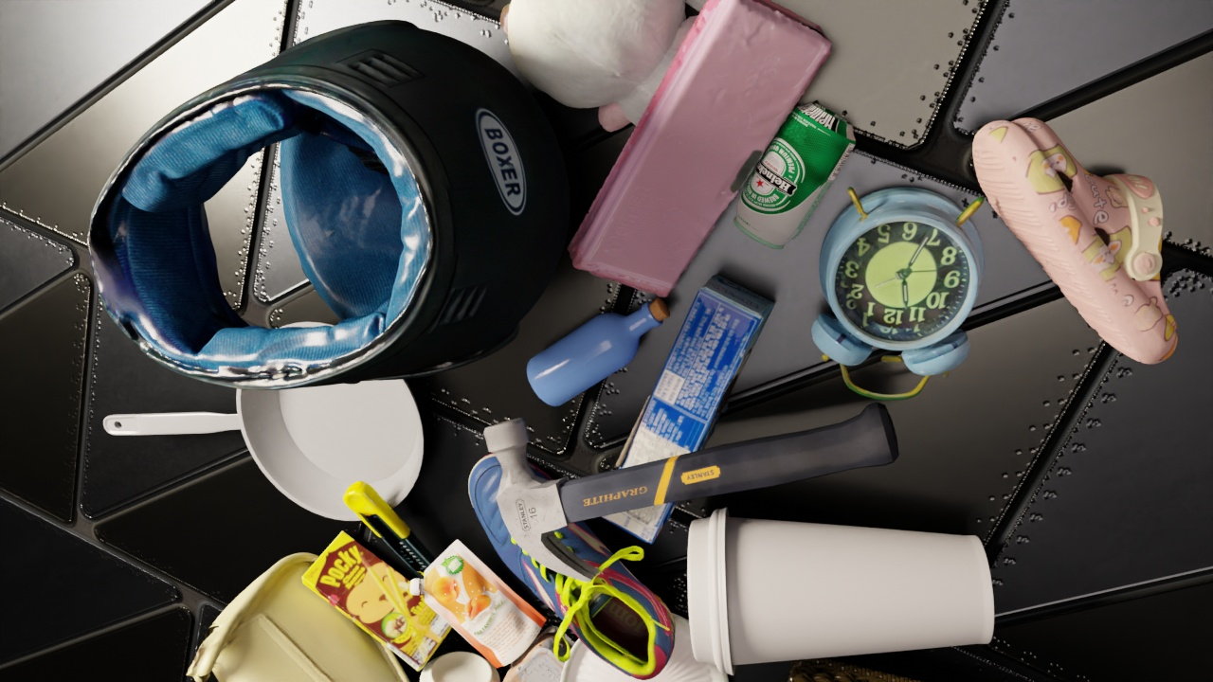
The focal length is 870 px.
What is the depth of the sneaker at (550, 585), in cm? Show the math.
Edge pixels: (470, 505), (673, 634)
Real size parallel to the image plane ≈ 21.0 cm
Apparent size = √((673 − 470)² + (634 − 505)²) = 241 px
Distance = focal length × real size ÷ apparent size = 870 × 21.0 ÷ 241 = 75.8 cm
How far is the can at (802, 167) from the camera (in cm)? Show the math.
Edge pixels: (833, 114), (752, 238)
Real size parallel to the image plane ≈ 10.9 cm
Apparent size = √((833 − 752)² + (238 − 114)²) = 148 px
Distance = focal length × real size ÷ apparent size = 870 × 10.9 ÷ 148 = 64.1 cm
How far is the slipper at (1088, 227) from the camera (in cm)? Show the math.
Edge pixels: (986, 125), (1173, 352)
Real size parallel to the image plane ≈ 19.5 cm
Apparent size = √((1173 − 986)² + (352 − 125)²) = 294 px
Distance = focal length × real size ÷ apparent size = 870 × 19.5 ÷ 294 = 57.7 cm
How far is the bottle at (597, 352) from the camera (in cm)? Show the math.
Edge pixels: (532, 389), (667, 306)
Real size parallel to the image plane ≈ 13.2 cm
Apparent size = √((667 − 532)² + (389 − 306)²) = 158 px
Distance = focal length × real size ÷ apparent size = 870 × 13.2 ÷ 158 = 72.7 cm
